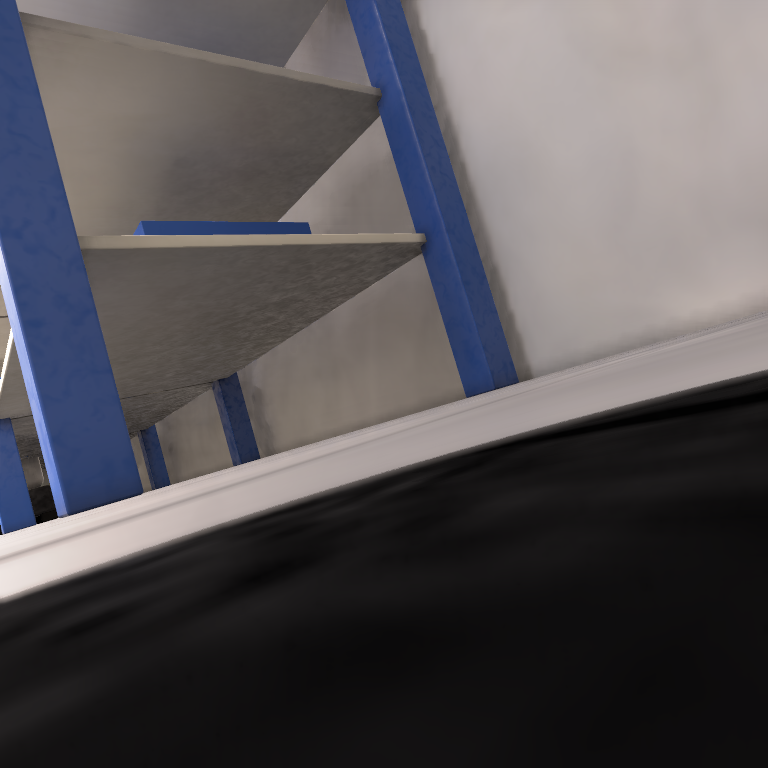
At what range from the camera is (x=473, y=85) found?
1397 millimetres

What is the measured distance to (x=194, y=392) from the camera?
2.714m

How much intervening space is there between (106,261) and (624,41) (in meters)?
1.095

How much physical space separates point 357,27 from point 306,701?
1659mm

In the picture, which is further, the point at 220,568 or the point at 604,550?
the point at 220,568

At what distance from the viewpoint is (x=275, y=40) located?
1.666 meters

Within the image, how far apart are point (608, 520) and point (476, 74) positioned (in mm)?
1471

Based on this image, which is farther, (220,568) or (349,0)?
(349,0)

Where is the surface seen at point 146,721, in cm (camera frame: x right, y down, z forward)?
(-5.6, 8.0, 12.9)

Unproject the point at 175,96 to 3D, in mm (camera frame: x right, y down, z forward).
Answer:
(-454, -625, 1190)

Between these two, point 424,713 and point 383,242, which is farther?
point 383,242

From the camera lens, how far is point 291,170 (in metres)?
1.651

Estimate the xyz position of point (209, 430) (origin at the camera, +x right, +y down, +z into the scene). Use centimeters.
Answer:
(-101.4, 27.0, 317.7)

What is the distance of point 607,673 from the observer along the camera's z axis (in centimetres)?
9.3

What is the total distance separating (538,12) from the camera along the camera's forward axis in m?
1.233

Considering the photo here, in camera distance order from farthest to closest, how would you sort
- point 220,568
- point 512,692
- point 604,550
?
point 220,568
point 604,550
point 512,692

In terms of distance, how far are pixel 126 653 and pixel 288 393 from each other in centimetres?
223.6

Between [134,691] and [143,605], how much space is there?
123 mm

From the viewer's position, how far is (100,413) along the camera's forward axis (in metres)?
0.782

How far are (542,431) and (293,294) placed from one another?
1.095m

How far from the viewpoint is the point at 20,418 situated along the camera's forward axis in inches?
82.46

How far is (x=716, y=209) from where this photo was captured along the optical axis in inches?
40.87

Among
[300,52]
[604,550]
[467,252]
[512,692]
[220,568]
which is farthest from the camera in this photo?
[300,52]
